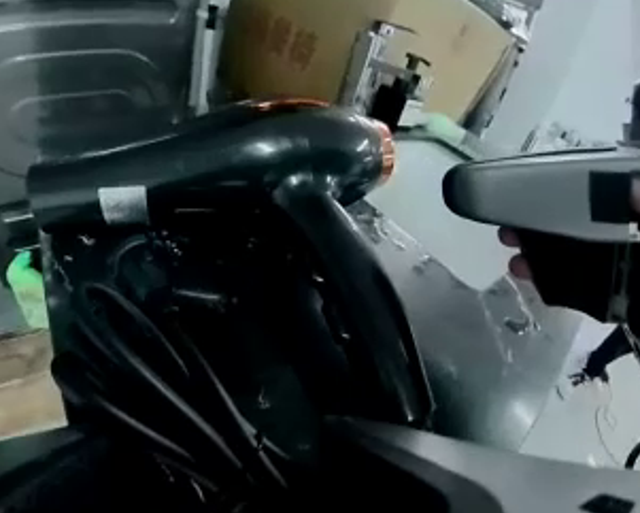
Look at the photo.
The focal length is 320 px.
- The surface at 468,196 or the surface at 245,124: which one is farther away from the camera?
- The surface at 245,124.
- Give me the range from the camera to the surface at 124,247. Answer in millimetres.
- Approximately 165 millimeters.
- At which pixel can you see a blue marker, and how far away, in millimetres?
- I can't find the blue marker in this picture.
